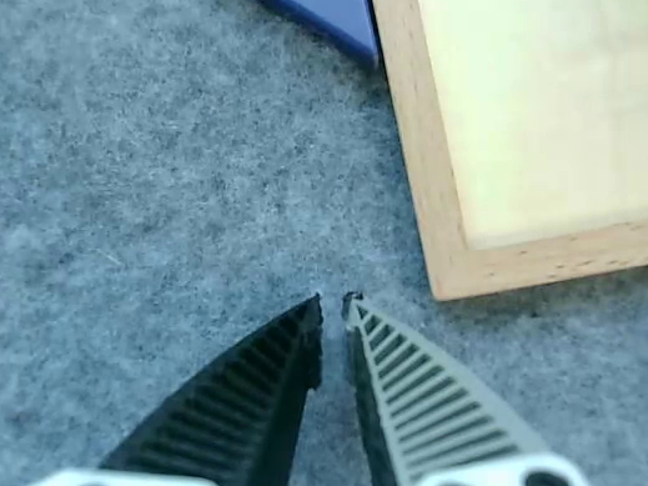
the depth at the spot at x=629, y=381? Answer: Depth: 12.2 cm.
Let me know whether the spot at x=285, y=105 is farther from the camera than 20 cm. (Y/N) Answer: N
I'm trying to tell which is farther from the camera, the spot at x=488, y=134 or the spot at x=408, y=454. Answer: The spot at x=488, y=134, I'd say.
Please tell me the depth of the spot at x=548, y=181 as seen from the camera. Answer: About 12.5 cm from the camera.
